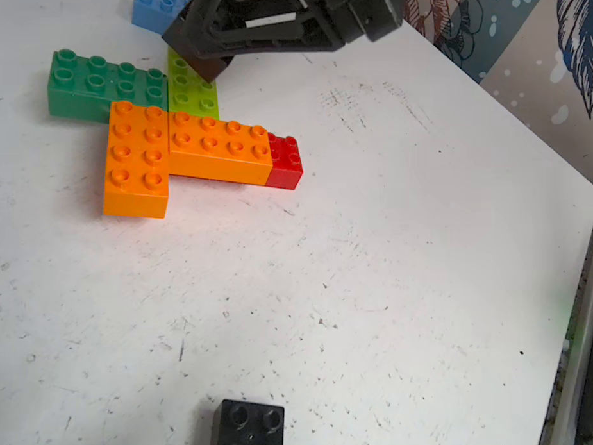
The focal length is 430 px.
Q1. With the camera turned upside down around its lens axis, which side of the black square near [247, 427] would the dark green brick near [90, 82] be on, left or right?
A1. Right.

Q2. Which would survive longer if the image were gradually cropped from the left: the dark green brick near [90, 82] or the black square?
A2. The black square.

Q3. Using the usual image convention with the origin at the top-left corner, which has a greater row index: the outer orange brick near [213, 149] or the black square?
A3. The black square.

